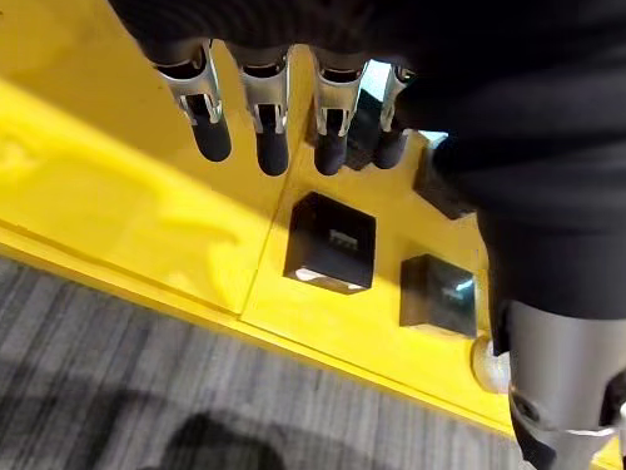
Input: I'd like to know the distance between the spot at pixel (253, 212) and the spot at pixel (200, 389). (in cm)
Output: 29.7
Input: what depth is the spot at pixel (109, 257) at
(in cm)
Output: 36.3
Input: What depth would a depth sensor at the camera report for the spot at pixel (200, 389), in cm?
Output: 57.7
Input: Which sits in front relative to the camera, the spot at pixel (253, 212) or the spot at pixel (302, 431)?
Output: spot at pixel (253, 212)
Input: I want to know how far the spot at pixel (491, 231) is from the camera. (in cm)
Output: 7.2
